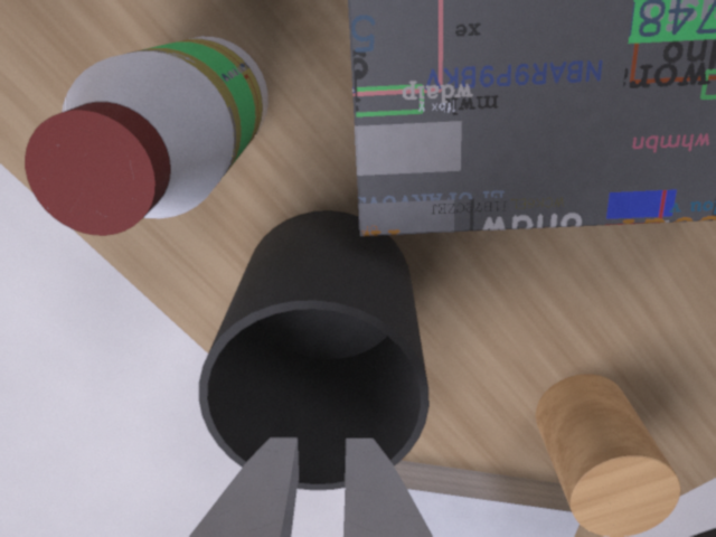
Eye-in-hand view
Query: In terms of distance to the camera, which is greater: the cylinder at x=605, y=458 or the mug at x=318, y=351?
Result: the mug
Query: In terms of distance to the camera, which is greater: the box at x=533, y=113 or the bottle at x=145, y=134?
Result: the box
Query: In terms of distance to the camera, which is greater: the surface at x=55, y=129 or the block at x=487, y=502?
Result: the block at x=487, y=502
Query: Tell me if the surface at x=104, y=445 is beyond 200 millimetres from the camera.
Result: yes
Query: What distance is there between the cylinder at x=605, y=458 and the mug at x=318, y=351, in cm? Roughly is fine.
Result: ~14 centimetres
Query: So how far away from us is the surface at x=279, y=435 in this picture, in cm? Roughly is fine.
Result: ~24 centimetres
